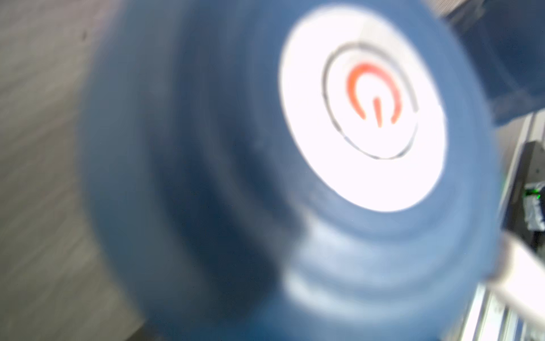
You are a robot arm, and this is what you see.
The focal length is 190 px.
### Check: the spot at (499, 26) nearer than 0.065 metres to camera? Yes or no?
no

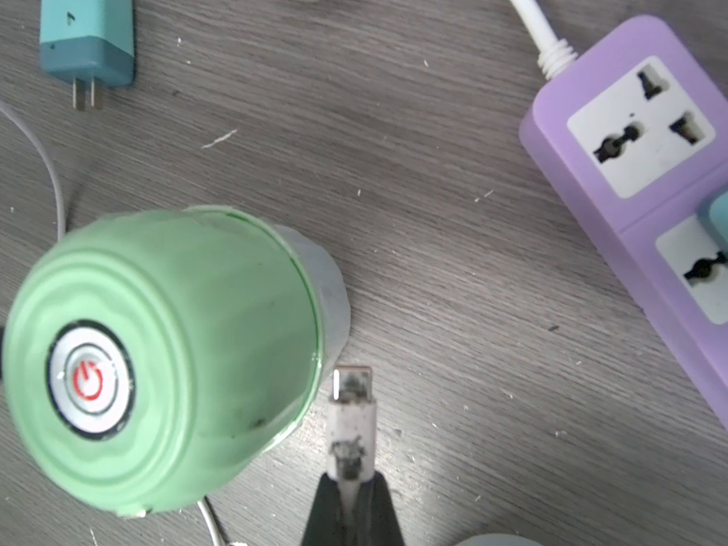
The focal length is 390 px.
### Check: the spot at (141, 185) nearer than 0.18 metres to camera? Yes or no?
no

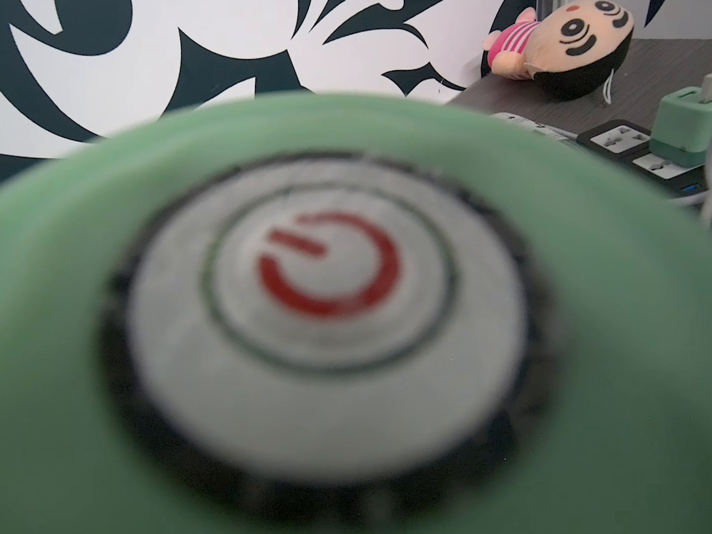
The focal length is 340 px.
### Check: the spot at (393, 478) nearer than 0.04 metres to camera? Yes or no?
no

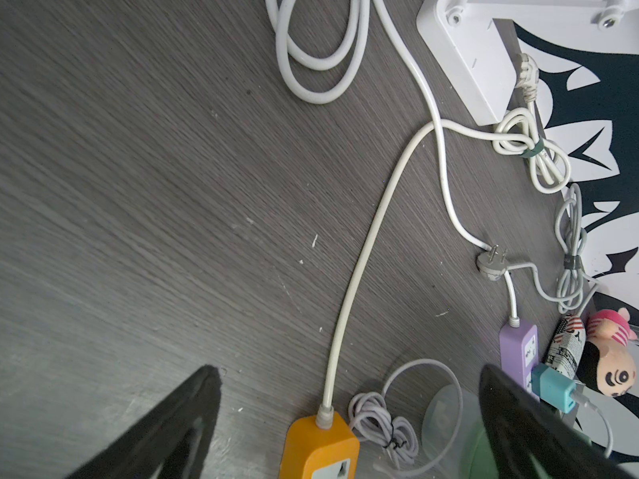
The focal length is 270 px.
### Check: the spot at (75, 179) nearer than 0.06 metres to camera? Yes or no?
no

